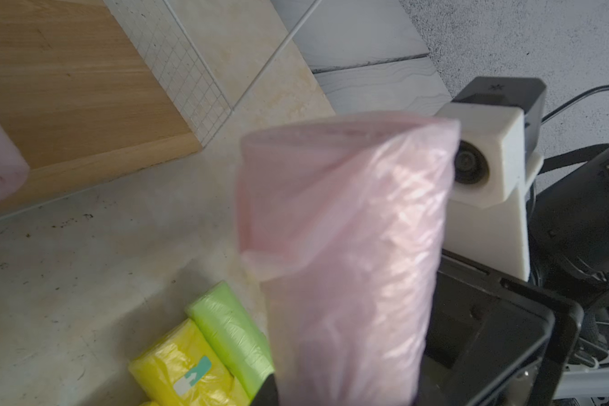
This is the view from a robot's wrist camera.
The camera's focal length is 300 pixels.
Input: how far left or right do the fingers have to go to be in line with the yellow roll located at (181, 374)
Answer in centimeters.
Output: 11.2 left
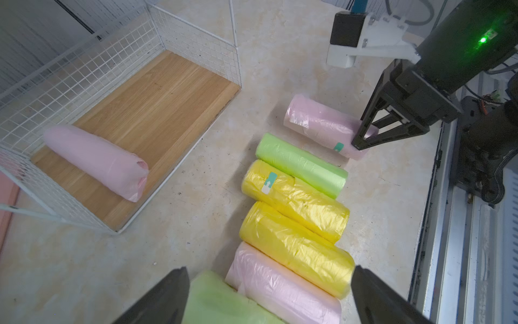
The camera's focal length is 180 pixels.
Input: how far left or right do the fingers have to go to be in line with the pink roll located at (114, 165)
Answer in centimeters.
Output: 18.6 left
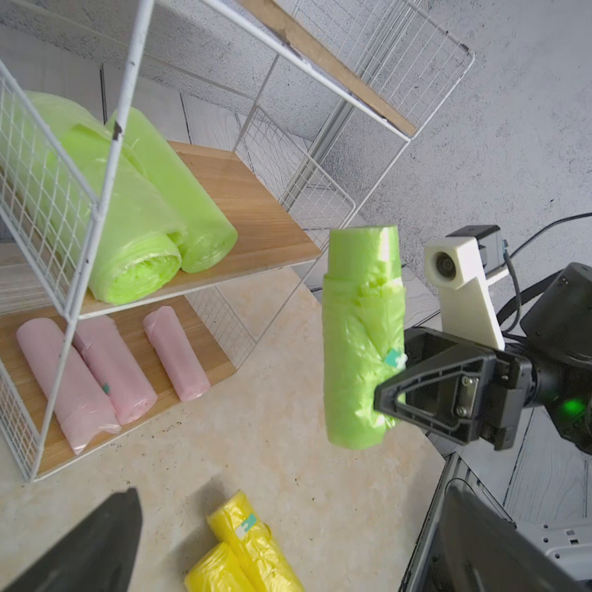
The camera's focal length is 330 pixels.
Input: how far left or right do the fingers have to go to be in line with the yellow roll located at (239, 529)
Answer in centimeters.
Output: 4.8 left
